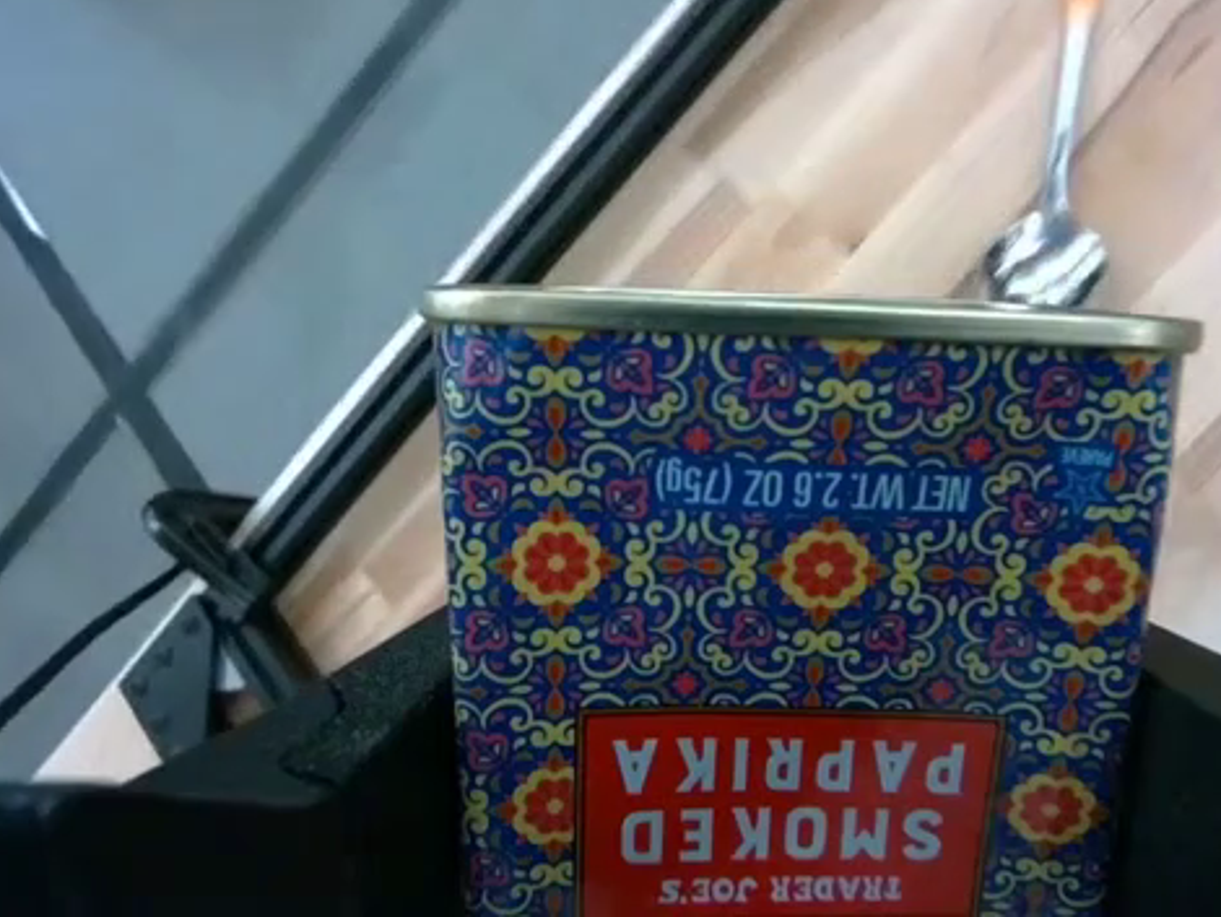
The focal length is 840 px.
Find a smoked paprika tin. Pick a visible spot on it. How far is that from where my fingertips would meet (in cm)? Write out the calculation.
Where the fingertips would meet: pixel (758, 604), depth ≈ 11.0 cm
Smoked paprika tin: pixel (804, 502), depth ≈ 6.9 cm
Forward = object depth - fingertip depth = 6.9 - 11.0 = -4.1 cm
Right of the fingertips ≈ 0.0 cm
Down from the fingertips ≈ -1.5 cm
Total distance = √(forward² + right² + down²) = √((-4.1)² + 0.0² + (-1.5)²) = 4.4 cm
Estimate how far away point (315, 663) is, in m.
0.391
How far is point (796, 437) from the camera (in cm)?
6.7
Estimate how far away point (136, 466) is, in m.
1.723
